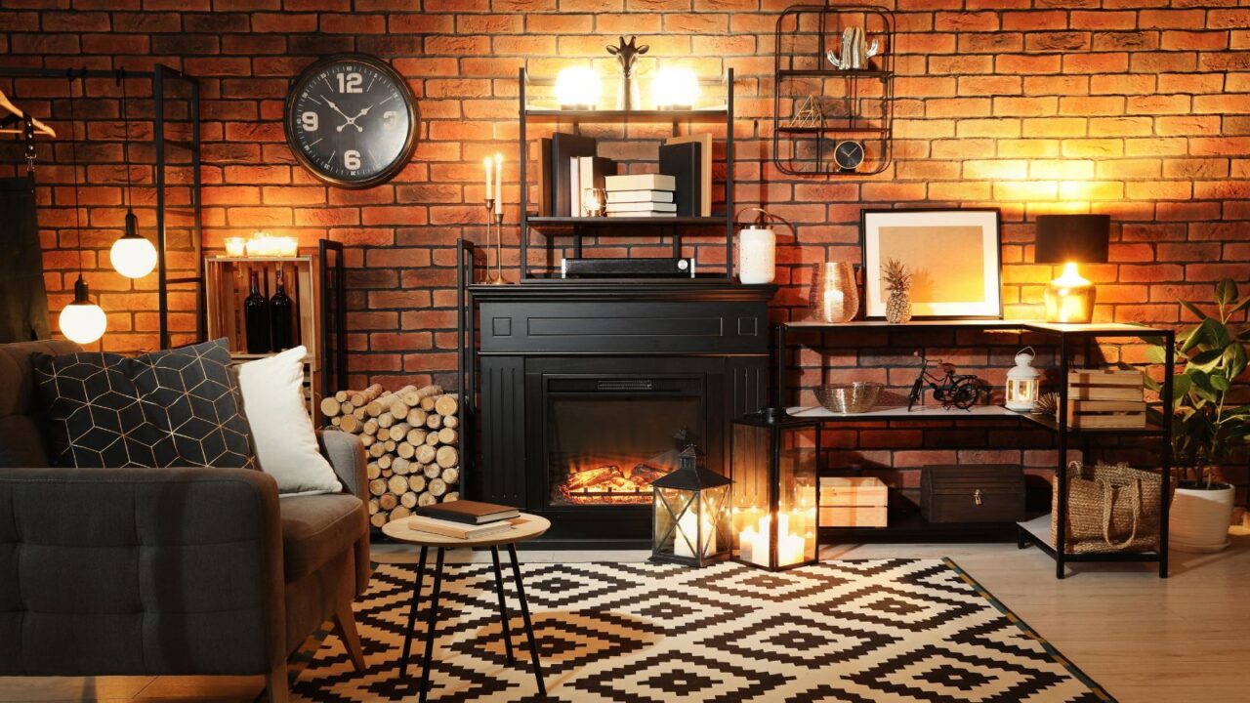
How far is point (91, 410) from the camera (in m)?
2.469
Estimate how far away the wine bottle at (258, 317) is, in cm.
407.4
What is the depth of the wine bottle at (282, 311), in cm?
410.5
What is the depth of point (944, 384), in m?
4.121
